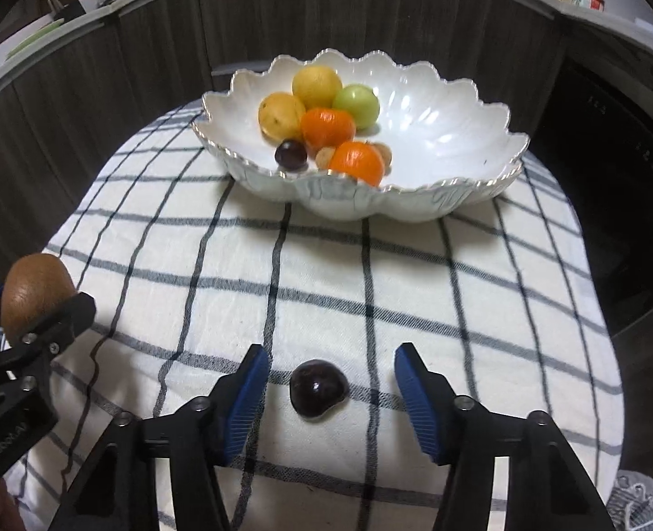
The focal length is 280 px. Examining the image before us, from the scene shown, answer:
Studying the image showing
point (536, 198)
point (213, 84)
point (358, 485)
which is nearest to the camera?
point (358, 485)

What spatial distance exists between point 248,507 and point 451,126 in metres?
0.36

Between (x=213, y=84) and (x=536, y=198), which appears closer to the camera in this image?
(x=536, y=198)

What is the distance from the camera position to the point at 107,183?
245 mm

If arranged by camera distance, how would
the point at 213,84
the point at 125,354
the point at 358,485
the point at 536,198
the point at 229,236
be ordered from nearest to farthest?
the point at 358,485 → the point at 125,354 → the point at 229,236 → the point at 536,198 → the point at 213,84

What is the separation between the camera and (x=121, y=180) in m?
0.24

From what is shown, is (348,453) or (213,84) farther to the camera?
(213,84)

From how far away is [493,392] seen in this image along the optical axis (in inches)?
5.11

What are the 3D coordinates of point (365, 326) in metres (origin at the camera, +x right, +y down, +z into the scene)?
(0.022, 0.035, 0.158)

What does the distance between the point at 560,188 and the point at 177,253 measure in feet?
1.37

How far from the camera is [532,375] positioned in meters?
0.13

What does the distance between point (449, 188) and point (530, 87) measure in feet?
2.50

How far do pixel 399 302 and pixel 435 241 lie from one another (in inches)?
2.39

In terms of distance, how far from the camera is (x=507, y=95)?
0.54 m

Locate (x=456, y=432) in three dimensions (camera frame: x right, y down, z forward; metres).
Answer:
(0.037, 0.047, 0.062)

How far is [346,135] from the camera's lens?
0.21 metres

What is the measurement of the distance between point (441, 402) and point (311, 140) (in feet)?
0.70

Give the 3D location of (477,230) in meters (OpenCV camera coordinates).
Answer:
(0.122, -0.029, 0.201)

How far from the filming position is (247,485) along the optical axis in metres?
0.10

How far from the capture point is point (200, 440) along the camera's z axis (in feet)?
0.19

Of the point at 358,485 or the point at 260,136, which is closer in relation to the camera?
the point at 358,485

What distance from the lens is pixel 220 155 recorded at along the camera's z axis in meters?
0.15

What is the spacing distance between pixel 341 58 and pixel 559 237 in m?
0.32
